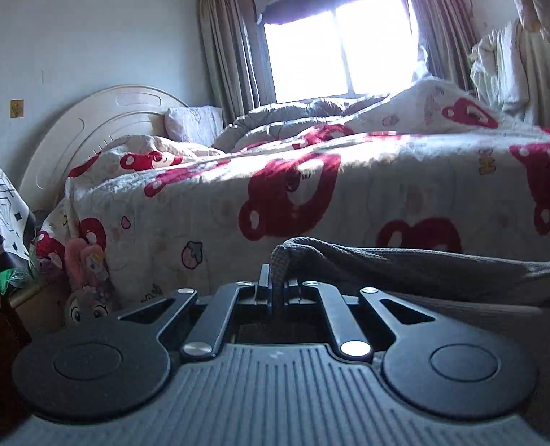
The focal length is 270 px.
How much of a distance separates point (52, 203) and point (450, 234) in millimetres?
1339

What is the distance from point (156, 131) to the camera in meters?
1.30

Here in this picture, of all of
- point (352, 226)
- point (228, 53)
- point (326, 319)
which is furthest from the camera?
point (228, 53)

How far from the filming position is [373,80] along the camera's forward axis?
1.77m

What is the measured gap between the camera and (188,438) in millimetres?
36

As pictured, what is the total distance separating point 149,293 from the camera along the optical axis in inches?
27.13

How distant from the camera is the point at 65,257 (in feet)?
2.18

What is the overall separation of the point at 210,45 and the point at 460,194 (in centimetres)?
210.0

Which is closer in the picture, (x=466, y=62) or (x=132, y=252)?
(x=132, y=252)

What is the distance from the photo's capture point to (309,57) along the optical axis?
1840 millimetres

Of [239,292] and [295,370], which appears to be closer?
[295,370]

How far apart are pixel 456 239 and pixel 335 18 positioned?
82.68 inches

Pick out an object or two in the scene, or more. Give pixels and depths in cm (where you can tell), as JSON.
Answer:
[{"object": "pillow", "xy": [194, 124], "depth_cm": 146.9}, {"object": "grey knitted garment", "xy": [416, 267]}, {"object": "covered side table", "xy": [4, 209]}]

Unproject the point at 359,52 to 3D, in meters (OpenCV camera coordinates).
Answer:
(0.668, -1.343, 1.736)

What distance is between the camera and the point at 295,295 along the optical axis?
0.11 meters

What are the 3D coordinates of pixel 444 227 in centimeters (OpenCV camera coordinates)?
(33.2, 0.9, 45.4)

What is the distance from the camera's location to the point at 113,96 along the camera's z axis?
1.10 m

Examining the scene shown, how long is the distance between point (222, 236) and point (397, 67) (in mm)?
1964
